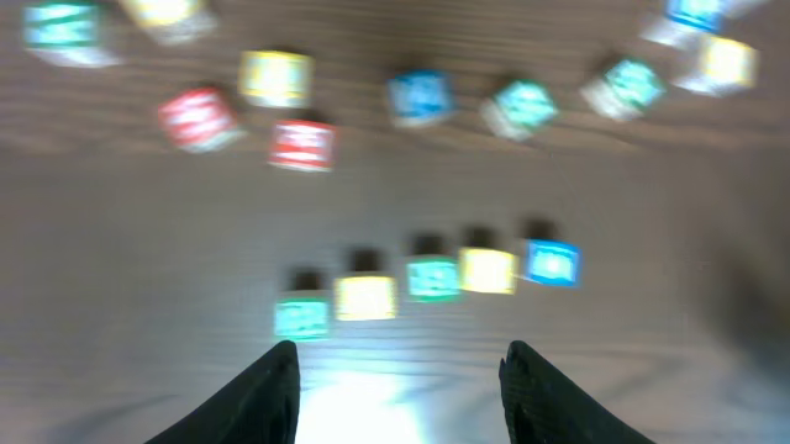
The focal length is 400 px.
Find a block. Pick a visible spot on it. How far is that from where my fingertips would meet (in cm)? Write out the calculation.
Where the fingertips would meet: pixel (393, 364), depth ~ 9.5 cm
Block: pixel (275, 69), depth ~ 26.8 cm
Ahead = object depth - fingertip depth = 26.8 - 9.5 = 17.3 cm
Right of the fingertips ~ -8.1 cm
Down from the fingertips ~ -13.6 cm
Straight-line distance = sqrt(ahead**2 + right**2 + down**2) = sqrt(17.3**2 + (-8.1)**2 + (-13.6)**2) = 23.4 cm
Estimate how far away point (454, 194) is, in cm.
31.4
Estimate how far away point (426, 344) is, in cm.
31.4
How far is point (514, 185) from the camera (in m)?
0.318
